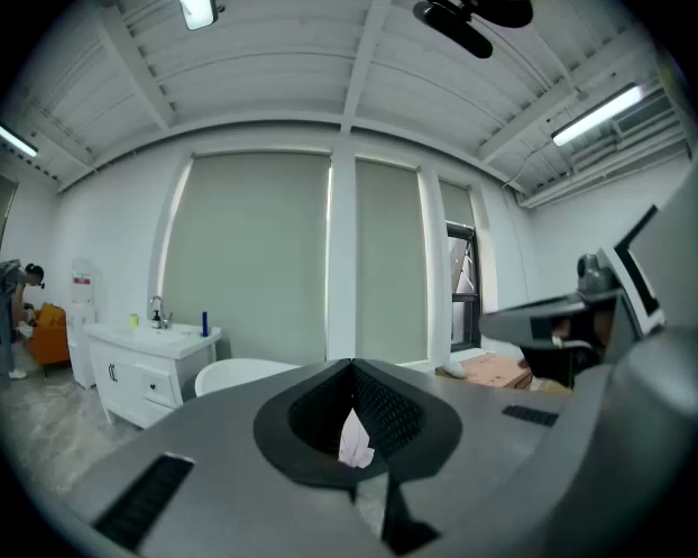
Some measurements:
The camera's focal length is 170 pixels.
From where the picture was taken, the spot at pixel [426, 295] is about 5.2 ft away.
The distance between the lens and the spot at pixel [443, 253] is 4.7 ft.
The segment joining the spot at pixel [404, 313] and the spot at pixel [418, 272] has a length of 1.4 ft.
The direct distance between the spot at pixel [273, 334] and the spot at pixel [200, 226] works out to 3.9 ft.
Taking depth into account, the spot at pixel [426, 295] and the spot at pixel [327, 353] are 3.5 ft apart.
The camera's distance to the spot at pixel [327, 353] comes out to 4.1 ft.
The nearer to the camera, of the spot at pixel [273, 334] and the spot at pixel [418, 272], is the spot at pixel [273, 334].
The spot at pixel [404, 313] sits 5.0 ft from the camera.
